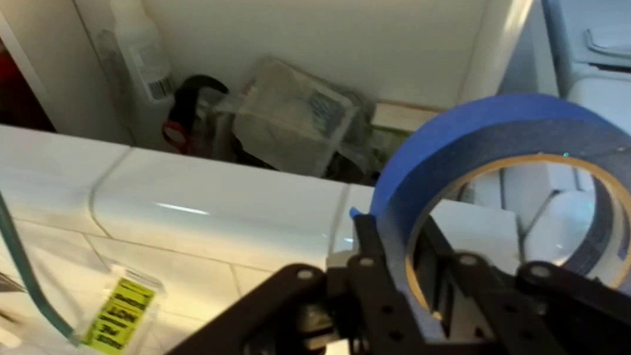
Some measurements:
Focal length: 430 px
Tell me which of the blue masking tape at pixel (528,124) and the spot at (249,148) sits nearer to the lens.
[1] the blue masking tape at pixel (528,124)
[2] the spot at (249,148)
1
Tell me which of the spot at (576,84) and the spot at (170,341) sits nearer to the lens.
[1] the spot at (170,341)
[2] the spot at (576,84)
2
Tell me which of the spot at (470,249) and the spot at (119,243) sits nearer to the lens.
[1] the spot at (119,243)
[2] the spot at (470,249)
2
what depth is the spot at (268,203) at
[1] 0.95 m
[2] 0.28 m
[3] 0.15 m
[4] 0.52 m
2
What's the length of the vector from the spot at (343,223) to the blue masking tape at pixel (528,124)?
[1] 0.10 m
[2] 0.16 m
2
